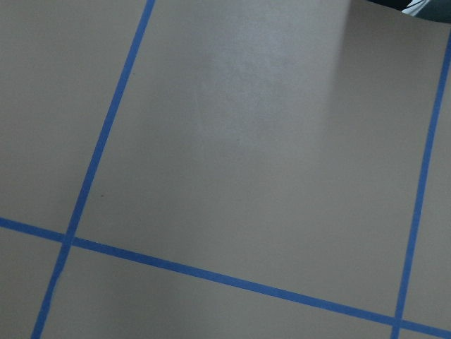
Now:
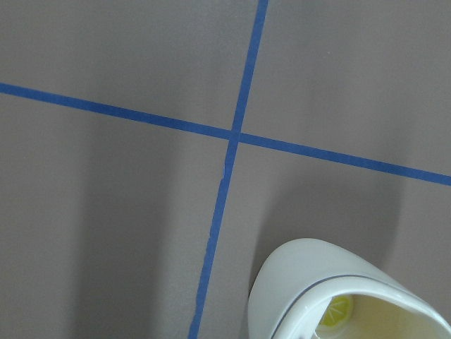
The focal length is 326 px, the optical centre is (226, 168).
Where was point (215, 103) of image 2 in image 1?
[382, 293]
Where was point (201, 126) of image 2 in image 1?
[371, 313]
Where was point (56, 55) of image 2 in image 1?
[253, 247]
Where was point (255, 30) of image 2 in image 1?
[412, 233]
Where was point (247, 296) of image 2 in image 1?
out of view
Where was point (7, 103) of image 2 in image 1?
[207, 288]
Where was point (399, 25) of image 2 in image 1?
out of view
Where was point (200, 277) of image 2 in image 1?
out of view
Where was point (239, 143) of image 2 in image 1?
[402, 329]
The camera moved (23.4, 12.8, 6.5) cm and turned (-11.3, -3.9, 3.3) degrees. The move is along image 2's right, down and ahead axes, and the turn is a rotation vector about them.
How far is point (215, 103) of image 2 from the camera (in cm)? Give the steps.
Match in image 1: (382, 293)
Lens distortion: small
Without the rotation = (382, 293) rotated by (11.3, 3.9, -3.3) degrees = (406, 217)
Shift in x = 406 − 215 = 191 px
Pixels from centre = 406 − 226 = 180 px
Depth = (focal length × move right − pixels from centre × move ahead) ÷ shift = (326 × 23.4 − 180 × 6.5) ÷ 191 = (7628.4 − 1170) ÷ 191 = 6458.4 ÷ 191 = 33.8 cm
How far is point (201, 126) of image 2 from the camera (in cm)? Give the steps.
Match in image 1: (371, 313)
Lens distortion: small
Without the rotation = (371, 313) rotated by (11.3, 3.9, -3.3) degrees = (394, 236)
Shift in x = 394 − 201 = 193 px
Pixels from centre = 394 − 226 = 168 px
Depth = (focal length × move right − pixels from centre × move ahead) ÷ shift = (326 × 23.4 − 168 × 6.5) ÷ 193 = (7628.4 − 1092) ÷ 193 = 6536.4 ÷ 193 = 33.9 cm
